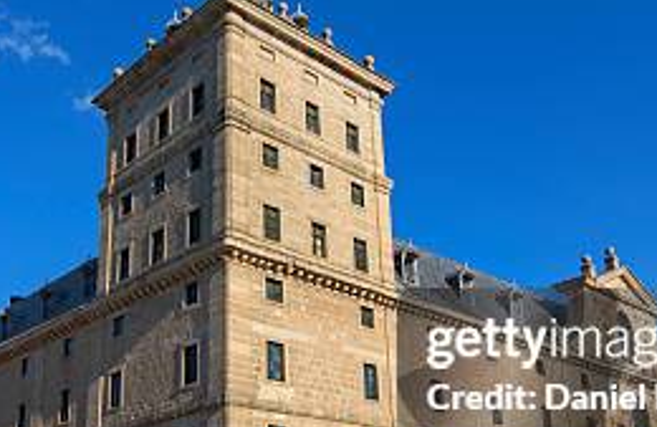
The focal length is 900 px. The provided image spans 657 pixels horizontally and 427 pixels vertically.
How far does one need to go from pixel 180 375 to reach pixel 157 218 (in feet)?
25.6

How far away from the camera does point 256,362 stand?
112ft

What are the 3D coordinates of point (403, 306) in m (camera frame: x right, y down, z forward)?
(3.39, 4.35, 42.44)

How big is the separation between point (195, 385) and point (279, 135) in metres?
11.4

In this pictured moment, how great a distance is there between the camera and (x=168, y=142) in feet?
133

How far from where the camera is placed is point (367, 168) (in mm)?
43153

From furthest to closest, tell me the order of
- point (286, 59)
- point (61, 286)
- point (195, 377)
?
point (61, 286) > point (286, 59) > point (195, 377)

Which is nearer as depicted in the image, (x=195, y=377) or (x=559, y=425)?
(x=195, y=377)

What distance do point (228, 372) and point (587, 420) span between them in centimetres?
2745

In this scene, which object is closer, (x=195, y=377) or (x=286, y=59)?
(x=195, y=377)

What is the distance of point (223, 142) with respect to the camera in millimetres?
36659

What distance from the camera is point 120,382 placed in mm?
38365

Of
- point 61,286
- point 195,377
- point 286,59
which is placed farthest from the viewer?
point 61,286

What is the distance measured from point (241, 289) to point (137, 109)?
1340cm

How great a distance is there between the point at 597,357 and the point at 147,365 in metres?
30.5

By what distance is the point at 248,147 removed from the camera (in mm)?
37305

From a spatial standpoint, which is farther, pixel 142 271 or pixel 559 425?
pixel 559 425

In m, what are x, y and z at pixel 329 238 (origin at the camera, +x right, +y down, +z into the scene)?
(-0.01, 1.11, 39.65)

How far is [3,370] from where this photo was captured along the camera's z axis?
4792 cm

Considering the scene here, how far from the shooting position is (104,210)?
42994mm

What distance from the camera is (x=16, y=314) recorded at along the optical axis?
2067 inches

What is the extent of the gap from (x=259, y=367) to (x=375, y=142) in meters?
14.6

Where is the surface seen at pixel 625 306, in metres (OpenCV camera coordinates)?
(19.52, 6.19, 61.67)
